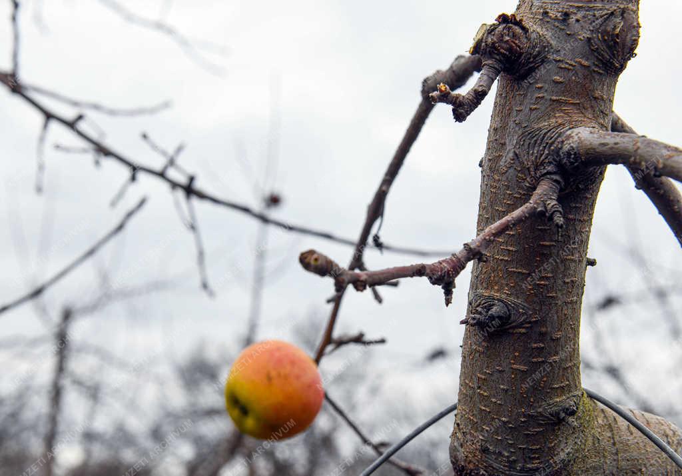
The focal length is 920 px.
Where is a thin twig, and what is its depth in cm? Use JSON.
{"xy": [394, 168], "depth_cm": 59.5}
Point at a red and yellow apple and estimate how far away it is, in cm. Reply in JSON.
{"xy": [274, 391], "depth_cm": 65.4}
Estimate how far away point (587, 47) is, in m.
0.45
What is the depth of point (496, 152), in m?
0.46
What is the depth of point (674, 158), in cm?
38.8
